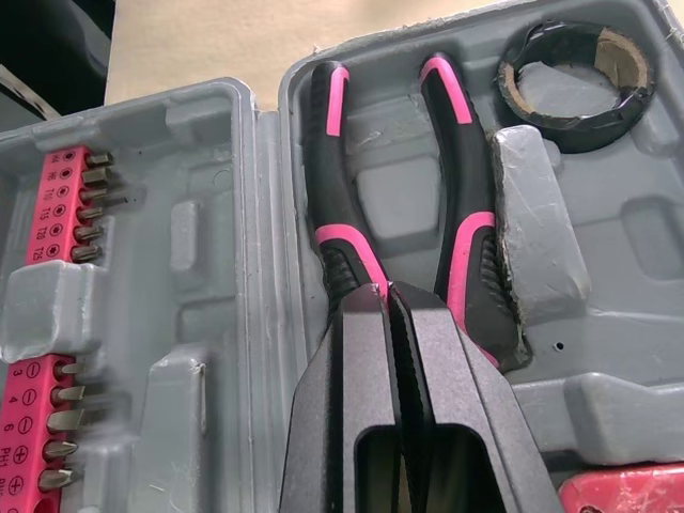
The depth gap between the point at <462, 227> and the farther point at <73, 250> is 3.0 cm.
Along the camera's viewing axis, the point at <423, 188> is 13.2 cm out.
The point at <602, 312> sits 10.6 cm from the camera.
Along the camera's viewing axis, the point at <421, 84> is 14.2 cm out.
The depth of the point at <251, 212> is 12.8 cm.
